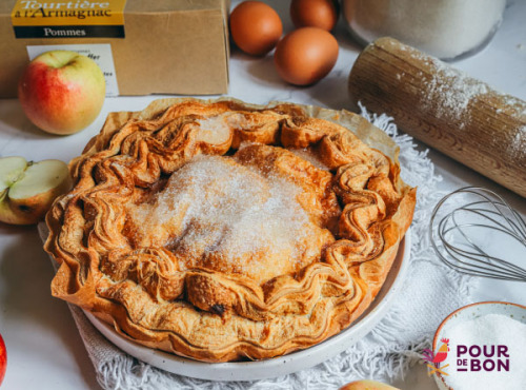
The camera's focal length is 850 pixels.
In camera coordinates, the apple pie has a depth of 55.5 centimeters.
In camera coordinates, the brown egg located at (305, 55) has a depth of 75.9 centimeters.
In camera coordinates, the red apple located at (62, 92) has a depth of 70.1 centimeters.
